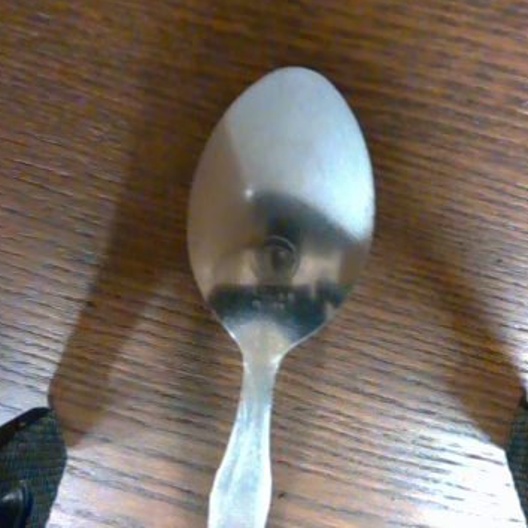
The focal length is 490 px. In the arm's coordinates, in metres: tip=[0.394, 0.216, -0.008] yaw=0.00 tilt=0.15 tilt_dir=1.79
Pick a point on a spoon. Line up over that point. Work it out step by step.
Spoon: at (282, 185)
Where the gripper would land: (285, 425)
Offset right in the picture ≈ 0.000 m
Offset up in the picture ≈ 0.049 m
Picture right, in the arm's axes = (cos(yaw), sin(yaw)) = (cos(0.00), sin(0.00)) = (1.000, 0.000)
Picture up, in the arm's axes = (-sin(yaw), cos(yaw)) = (0.000, 1.000)
Move = offset right · picture right + offset up · picture up = 0.000 · (1.000, 0.000) + 0.049 · (0.000, 1.000) = (0.000, 0.049) m
Goal = tip + move = (0.394, 0.216) + (0.000, 0.049) = (0.394, 0.265) m
Length of the move = √(0.000² + 0.049²) = 0.049 m
Lined up already (within 0.02 m)? 0.049 ≥ 0.02, so no
